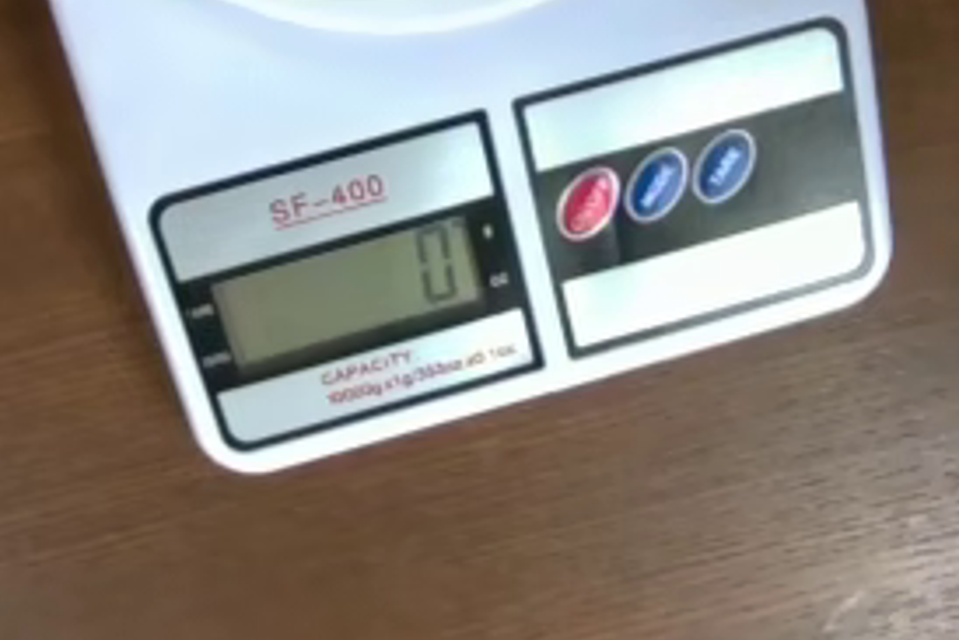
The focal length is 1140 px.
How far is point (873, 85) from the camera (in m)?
0.231
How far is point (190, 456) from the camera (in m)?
0.250
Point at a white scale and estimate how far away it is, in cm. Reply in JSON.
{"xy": [505, 208], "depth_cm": 22.8}
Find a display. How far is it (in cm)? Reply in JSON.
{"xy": [295, 306], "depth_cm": 22.7}
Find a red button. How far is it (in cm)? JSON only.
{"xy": [593, 194], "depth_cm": 22.9}
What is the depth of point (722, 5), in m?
0.221
